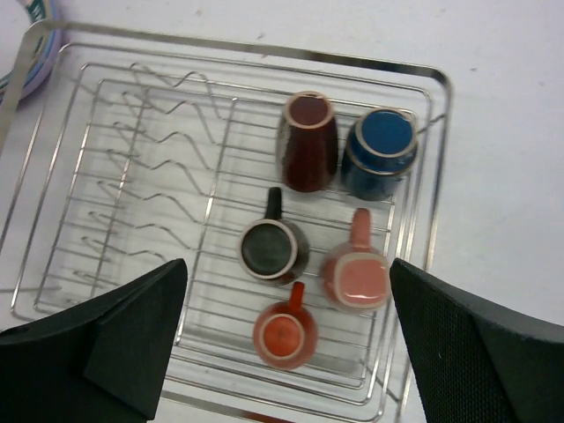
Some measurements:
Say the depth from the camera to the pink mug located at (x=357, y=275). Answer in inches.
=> 10.5 inches
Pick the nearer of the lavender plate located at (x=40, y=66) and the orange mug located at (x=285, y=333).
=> the orange mug
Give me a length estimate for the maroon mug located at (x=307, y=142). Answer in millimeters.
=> 99 millimeters
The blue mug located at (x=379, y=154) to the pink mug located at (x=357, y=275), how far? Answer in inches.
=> 3.9 inches
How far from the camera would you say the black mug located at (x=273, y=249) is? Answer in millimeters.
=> 285 millimeters
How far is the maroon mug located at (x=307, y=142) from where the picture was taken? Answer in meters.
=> 0.294 meters
